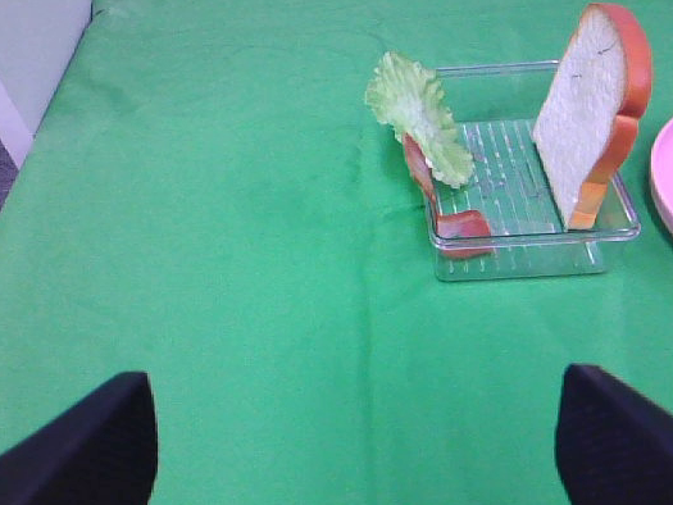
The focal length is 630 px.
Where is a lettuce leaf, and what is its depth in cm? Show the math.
Position in the image: (403, 95)
Edges: (377, 67), (472, 162)
Size in pixels = √((472 − 377)² + (162 − 67)²) = 134 px
True size ≈ 10.4 cm
Distance from the camera = focal length × true size ÷ size in pixels = 630 × 10.4 ÷ 134 = 48.9 cm
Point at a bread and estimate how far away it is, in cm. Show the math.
Position in the image: (585, 130)
Edges: (555, 202), (632, 15)
Size in pixels = √((632 − 555)² + (202 − 15)²) = 202 px
True size ≈ 13.7 cm
Distance from the camera = focal length × true size ÷ size in pixels = 630 × 13.7 ÷ 202 = 42.7 cm
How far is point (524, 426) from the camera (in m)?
0.37
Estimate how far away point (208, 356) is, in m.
0.41
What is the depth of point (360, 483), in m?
0.35
